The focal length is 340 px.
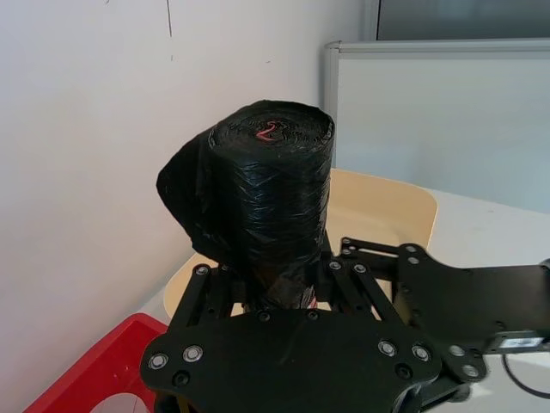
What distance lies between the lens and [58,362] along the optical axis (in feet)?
1.269

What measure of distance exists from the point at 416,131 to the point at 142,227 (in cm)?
58.2

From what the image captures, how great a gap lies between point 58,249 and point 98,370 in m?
0.131

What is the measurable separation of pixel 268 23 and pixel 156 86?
0.848 feet

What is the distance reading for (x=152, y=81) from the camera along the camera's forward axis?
40.1cm

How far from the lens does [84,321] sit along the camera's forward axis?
40.2 cm

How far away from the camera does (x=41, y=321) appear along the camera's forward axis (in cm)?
35.7

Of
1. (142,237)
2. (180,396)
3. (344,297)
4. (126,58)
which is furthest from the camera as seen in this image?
(142,237)

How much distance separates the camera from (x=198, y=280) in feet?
0.469

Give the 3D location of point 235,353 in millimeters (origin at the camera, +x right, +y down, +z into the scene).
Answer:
(-12, 42, 99)

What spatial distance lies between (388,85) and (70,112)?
23.48 inches

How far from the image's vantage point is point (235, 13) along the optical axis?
491 mm

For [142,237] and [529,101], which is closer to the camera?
[142,237]

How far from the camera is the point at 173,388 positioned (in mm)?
90

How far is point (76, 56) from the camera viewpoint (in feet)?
1.059

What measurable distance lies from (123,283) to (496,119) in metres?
0.701

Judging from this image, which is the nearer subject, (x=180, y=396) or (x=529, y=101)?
(x=180, y=396)

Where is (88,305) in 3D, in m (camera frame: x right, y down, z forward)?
(-0.223, 0.113, 0.402)

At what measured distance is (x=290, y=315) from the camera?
11.2 cm

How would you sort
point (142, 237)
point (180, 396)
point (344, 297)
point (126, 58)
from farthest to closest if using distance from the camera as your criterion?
1. point (142, 237)
2. point (126, 58)
3. point (344, 297)
4. point (180, 396)

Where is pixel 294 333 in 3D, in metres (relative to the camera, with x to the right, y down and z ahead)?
(0.006, 0.038, 0.105)

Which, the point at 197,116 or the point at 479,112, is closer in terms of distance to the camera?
the point at 197,116

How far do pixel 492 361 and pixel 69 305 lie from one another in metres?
0.471
